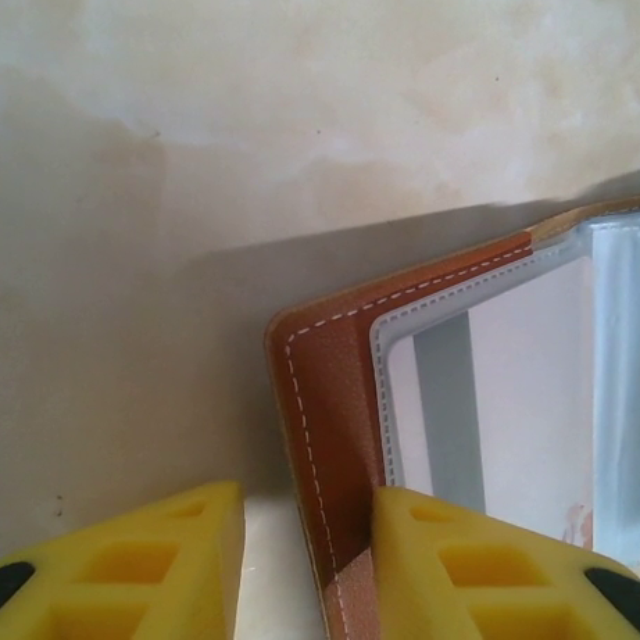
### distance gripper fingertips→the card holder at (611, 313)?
7.8 centimetres

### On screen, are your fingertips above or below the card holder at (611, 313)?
below

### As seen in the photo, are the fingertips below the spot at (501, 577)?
no

